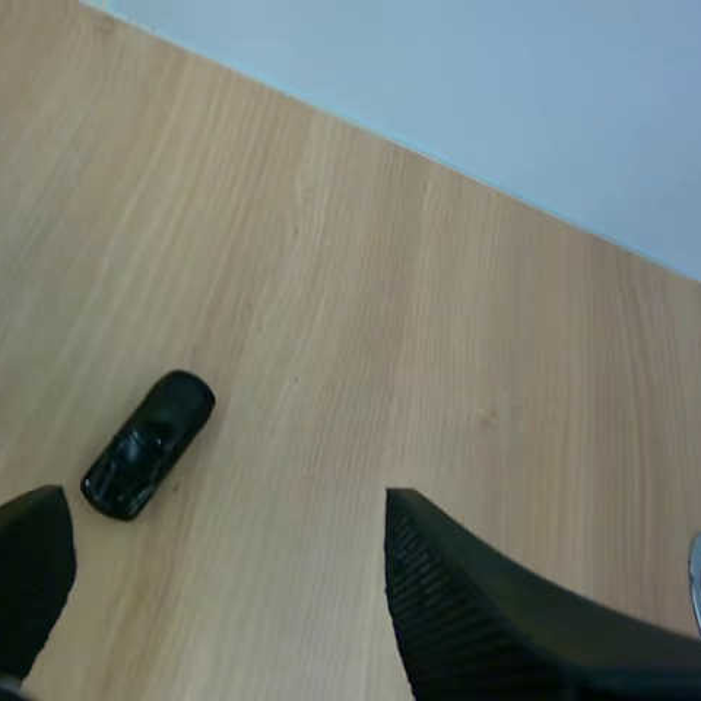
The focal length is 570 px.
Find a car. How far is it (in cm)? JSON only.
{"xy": [140, 453], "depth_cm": 23.0}
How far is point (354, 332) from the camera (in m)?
0.307
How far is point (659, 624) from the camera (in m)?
0.304
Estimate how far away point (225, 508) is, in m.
0.252
